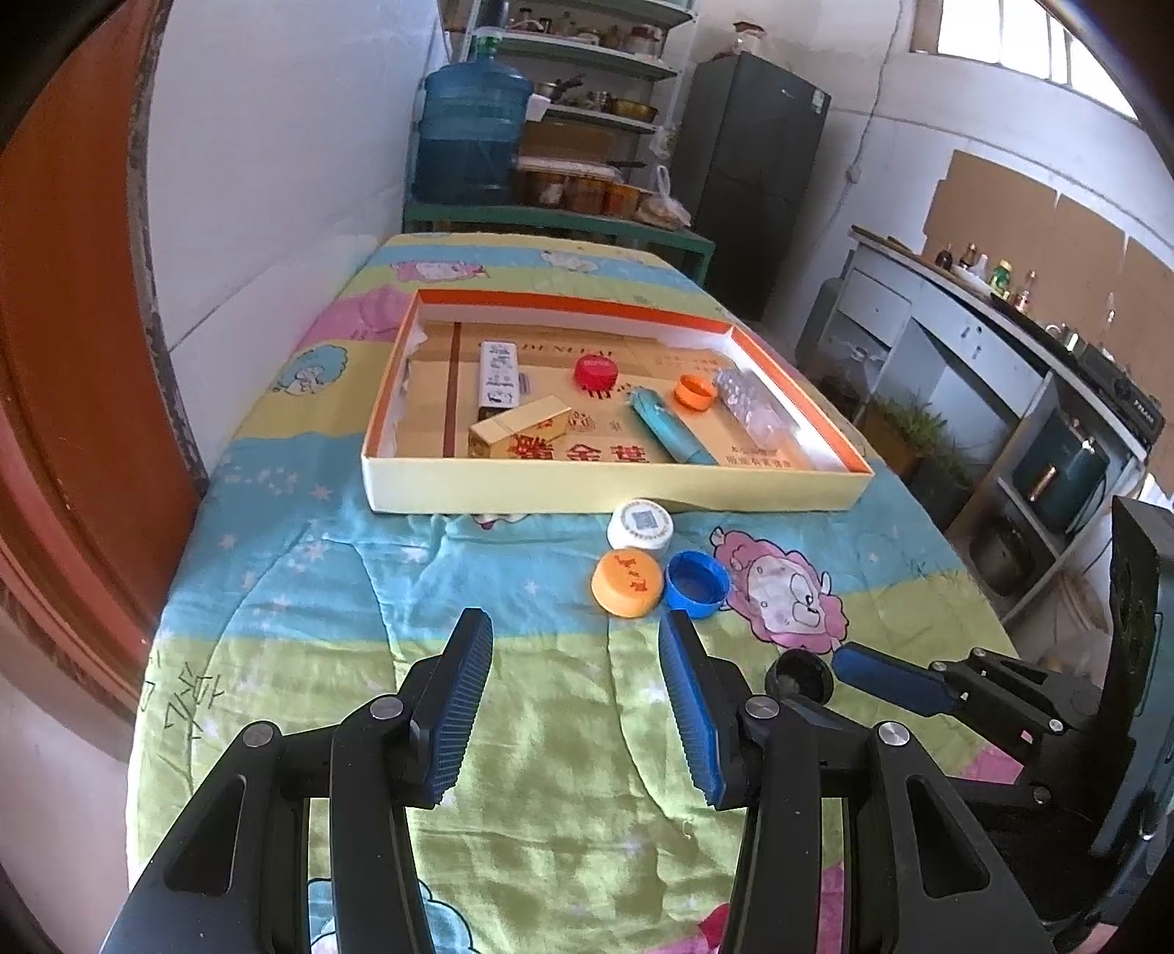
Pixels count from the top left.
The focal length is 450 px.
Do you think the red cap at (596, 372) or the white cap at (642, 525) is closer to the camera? The white cap
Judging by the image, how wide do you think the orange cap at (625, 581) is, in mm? 29 mm
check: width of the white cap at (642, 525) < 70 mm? Yes
